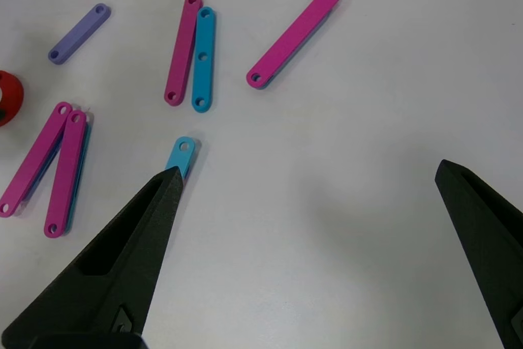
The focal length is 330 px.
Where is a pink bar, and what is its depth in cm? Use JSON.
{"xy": [27, 173], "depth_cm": 32.8}
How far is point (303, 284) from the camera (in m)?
0.278
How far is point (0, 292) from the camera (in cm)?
31.5
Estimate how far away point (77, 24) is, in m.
0.368
